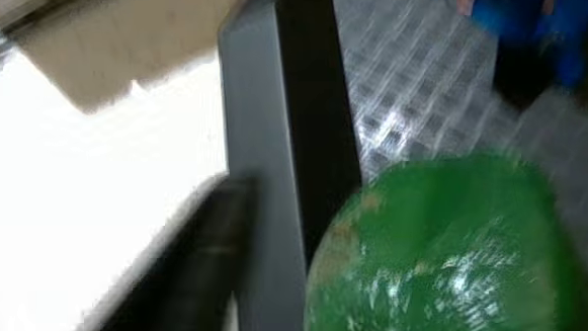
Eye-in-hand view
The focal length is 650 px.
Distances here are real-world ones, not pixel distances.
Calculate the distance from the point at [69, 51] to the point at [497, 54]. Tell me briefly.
Just about 0.204m.

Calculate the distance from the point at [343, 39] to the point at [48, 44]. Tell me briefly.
Just about 0.157m.

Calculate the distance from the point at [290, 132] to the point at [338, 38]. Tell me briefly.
Just about 0.058m.

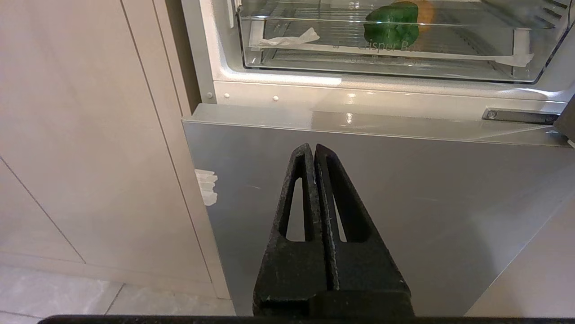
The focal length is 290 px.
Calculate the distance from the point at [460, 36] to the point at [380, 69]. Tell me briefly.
Just about 0.133m.

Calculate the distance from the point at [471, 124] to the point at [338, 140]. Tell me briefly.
Just about 0.213m.

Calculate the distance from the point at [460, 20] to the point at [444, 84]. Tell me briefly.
Just about 0.102m.

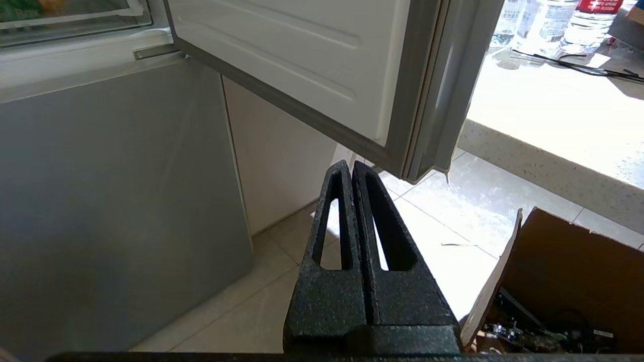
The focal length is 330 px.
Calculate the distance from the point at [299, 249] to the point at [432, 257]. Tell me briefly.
Just about 0.538m.

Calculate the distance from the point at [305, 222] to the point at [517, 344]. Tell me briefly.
Just about 0.822m.

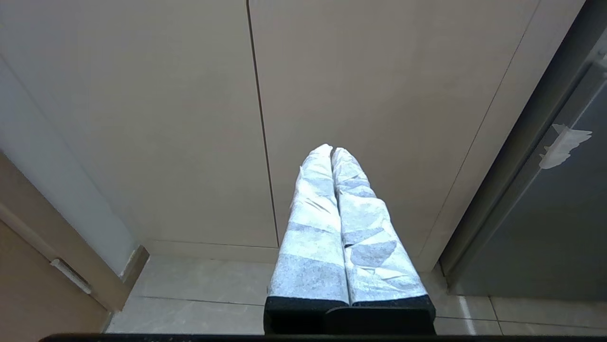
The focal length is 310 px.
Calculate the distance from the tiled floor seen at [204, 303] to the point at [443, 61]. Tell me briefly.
Just about 0.946m.

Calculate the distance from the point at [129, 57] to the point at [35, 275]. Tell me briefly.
Just about 0.532m.

